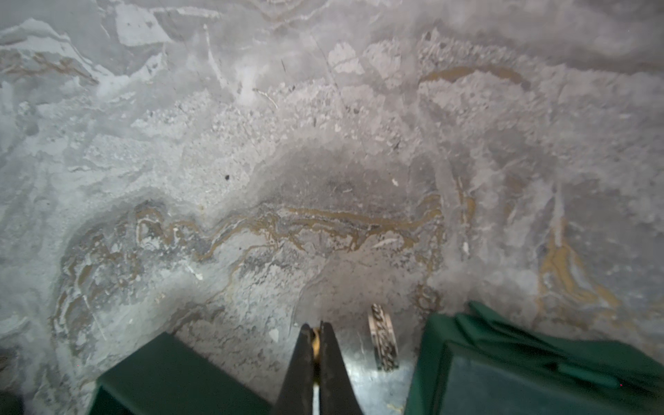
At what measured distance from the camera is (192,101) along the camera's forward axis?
0.12 metres

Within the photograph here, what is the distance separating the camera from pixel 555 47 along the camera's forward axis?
9.0 cm

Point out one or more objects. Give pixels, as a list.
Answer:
- small gold ring (316, 340)
- patterned silver band (384, 338)

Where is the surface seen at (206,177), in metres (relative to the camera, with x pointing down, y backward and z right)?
(-0.013, -0.119, -0.058)

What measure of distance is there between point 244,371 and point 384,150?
12.2cm

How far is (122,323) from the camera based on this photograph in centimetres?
13.1

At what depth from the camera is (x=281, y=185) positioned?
0.368 feet

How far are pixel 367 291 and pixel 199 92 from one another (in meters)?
0.12

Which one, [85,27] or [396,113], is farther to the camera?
[85,27]

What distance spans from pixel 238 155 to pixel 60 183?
11.6 centimetres

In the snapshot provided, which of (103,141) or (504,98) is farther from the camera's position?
(103,141)

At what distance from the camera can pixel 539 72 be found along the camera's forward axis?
91mm

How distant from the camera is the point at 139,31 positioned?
125 mm

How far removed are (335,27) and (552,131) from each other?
0.323 ft

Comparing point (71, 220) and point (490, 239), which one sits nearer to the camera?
point (490, 239)

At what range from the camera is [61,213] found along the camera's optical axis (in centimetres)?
13.8

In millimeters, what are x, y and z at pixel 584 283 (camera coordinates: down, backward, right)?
(29, -90, 104)

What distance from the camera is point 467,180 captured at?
0.318 feet
